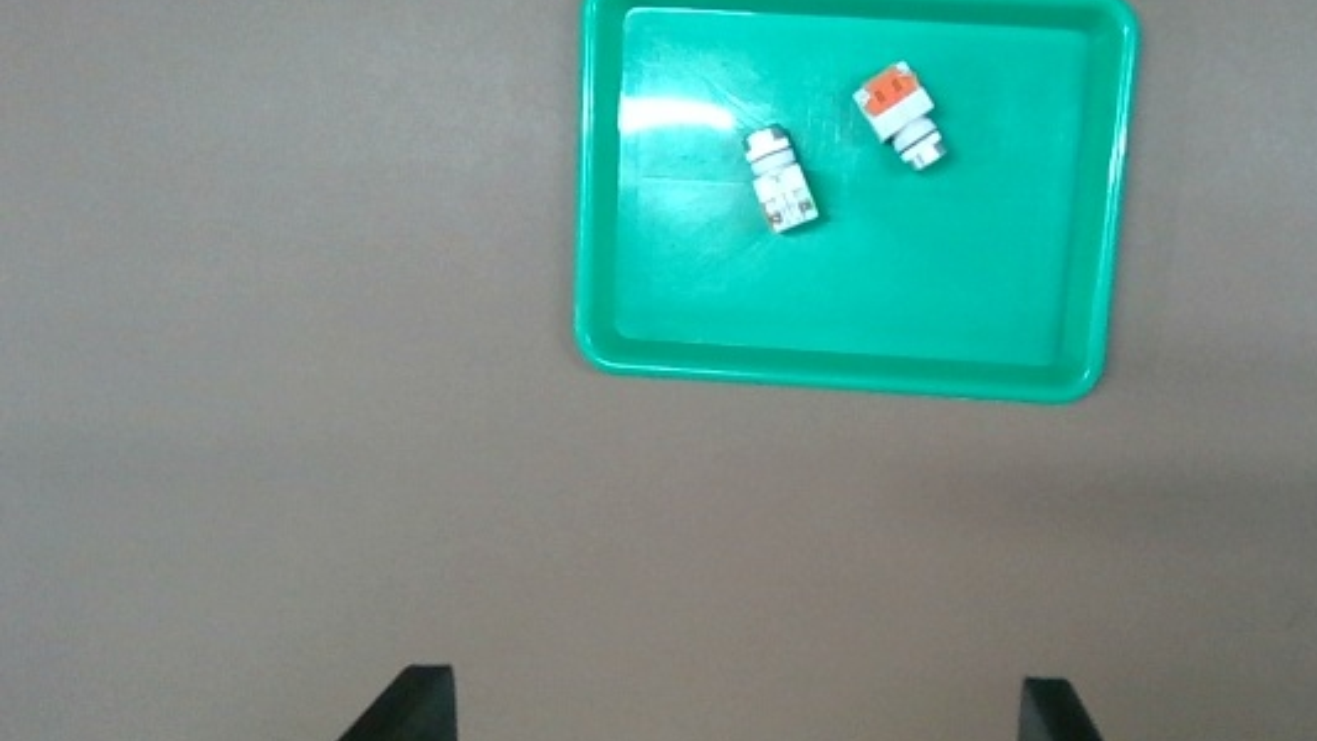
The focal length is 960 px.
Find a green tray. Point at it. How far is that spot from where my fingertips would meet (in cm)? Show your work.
Where the fingertips would meet: pixel (738, 733), depth ~ 16.4 cm
Green tray: pixel (952, 280), depth ~ 62.4 cm
Forward = object depth - fingertip depth = 62.4 - 16.4 = 46.0 cm
Right of the fingertips ~ 11.1 cm
Down from the fingertips ~ -12.1 cm
Distance = sqrt(forward**2 + right**2 + down**2) = sqrt(46.0**2 + 11.1**2 + (-12.1)**2) = 48.8 cm
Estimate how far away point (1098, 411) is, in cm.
63.5
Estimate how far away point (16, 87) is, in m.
0.629
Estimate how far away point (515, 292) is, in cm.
63.9
